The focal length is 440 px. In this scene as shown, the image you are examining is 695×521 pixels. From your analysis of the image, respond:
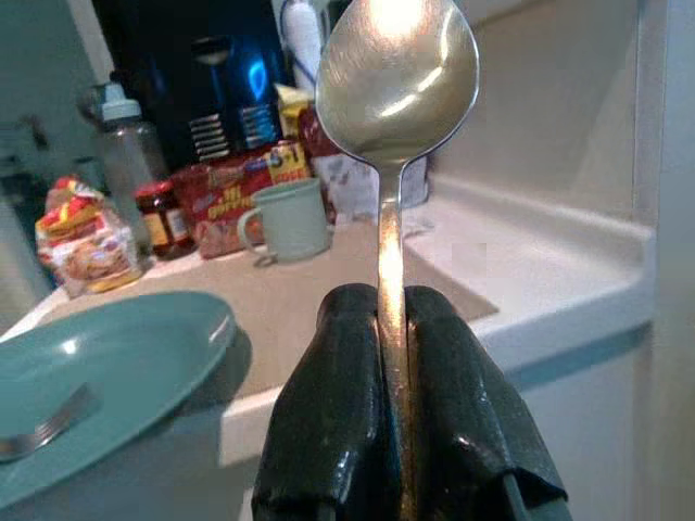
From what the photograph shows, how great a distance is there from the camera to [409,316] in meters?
0.086

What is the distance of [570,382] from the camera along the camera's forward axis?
1.044 ft

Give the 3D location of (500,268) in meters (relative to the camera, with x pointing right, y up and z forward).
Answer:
(0.123, -0.006, 0.367)

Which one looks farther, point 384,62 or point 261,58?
point 261,58

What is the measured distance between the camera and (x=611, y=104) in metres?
0.300

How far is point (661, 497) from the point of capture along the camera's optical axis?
1.263 feet

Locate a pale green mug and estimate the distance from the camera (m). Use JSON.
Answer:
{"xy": [288, 221], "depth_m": 0.479}

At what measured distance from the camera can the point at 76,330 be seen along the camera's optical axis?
36.1cm

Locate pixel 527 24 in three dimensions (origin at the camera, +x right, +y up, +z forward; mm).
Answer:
(142, 193, 357)

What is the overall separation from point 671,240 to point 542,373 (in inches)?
4.86

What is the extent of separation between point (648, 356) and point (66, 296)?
618 millimetres

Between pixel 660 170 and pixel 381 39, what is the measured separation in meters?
0.238

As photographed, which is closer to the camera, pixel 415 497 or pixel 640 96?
pixel 415 497

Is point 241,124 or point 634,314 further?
point 241,124

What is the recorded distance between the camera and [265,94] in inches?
27.92

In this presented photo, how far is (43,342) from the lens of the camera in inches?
13.85

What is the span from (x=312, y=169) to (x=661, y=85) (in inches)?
15.64

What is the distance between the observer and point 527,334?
0.288 m
